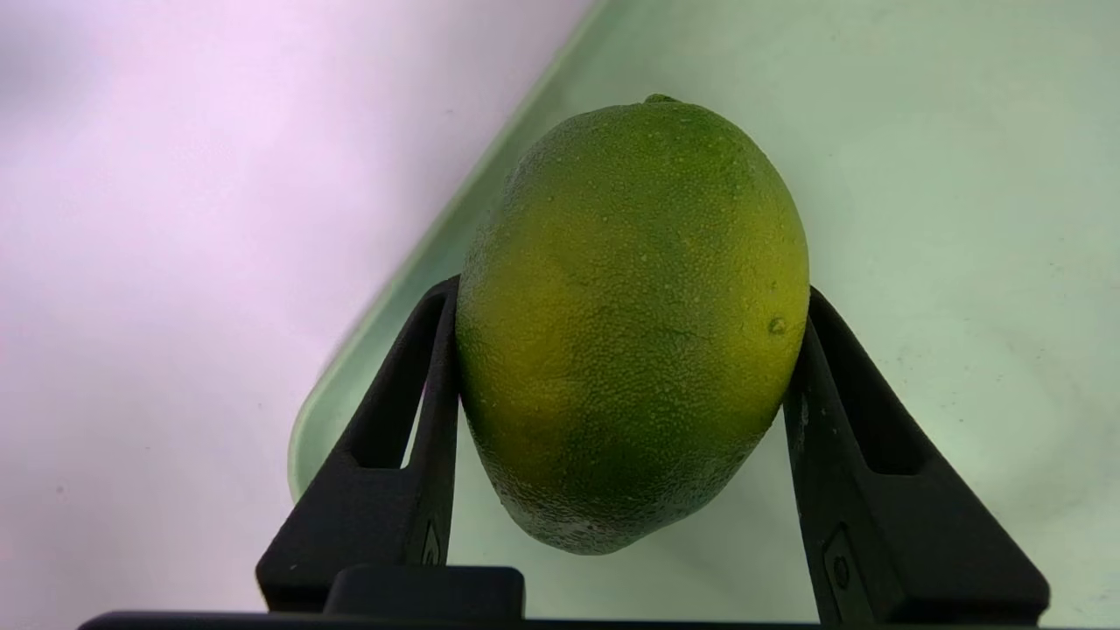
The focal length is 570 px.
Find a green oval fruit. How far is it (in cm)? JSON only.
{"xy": [635, 278], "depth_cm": 8.5}
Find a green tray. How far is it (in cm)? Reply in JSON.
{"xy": [927, 110], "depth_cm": 14.3}
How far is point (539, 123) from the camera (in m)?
0.16
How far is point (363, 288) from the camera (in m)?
0.17
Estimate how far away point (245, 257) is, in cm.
17.1
